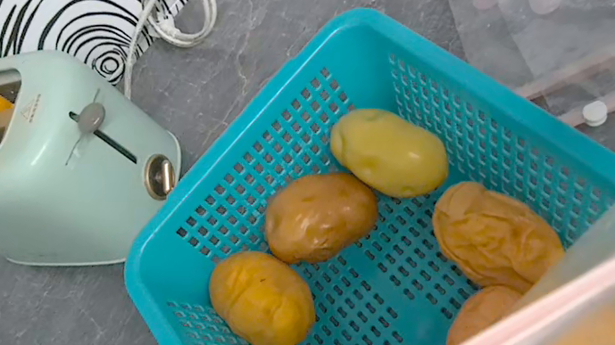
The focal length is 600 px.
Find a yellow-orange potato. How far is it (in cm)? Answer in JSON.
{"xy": [319, 214], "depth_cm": 44.3}
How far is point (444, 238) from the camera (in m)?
0.406
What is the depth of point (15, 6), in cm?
61.8
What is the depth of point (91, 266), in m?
0.609
